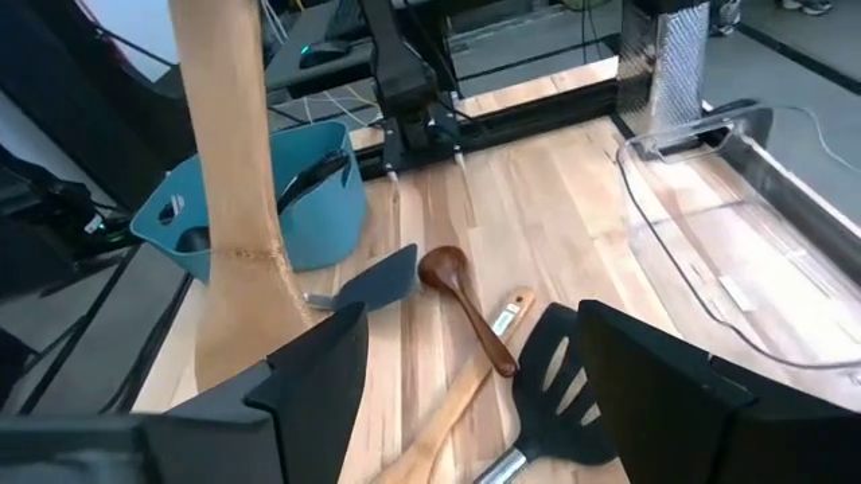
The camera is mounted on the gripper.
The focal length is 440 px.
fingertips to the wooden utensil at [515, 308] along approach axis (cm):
29.3
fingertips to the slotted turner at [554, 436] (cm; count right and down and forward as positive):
+8.0, +20.6, +16.8
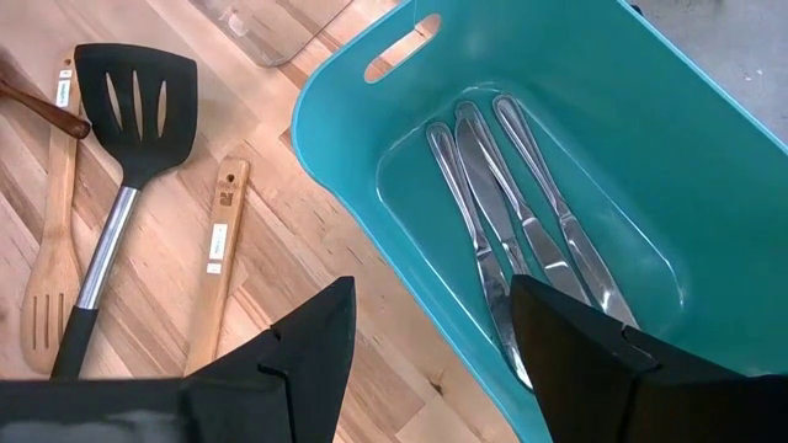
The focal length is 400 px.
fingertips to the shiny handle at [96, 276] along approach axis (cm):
19.8
